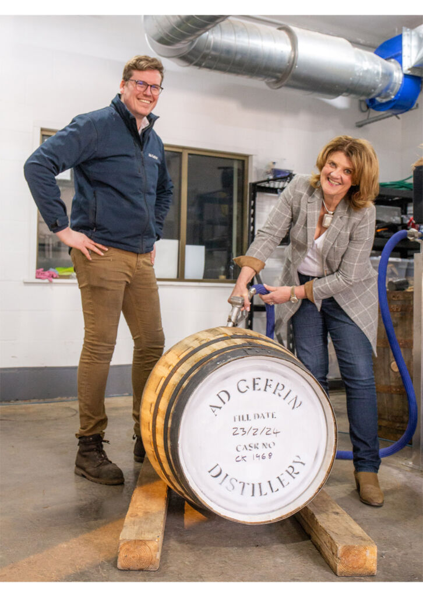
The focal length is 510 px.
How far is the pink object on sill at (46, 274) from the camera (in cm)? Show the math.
Opposite edges: (35, 274), (58, 275)
Physical size ≈ 18.9 cm
Size in pixels = √((58 - 35)² + (275 - 274)²) = 23 px
Depth = focal length · physical size / size in pixels = 510 · 18.9 / 23 = 419.1 cm
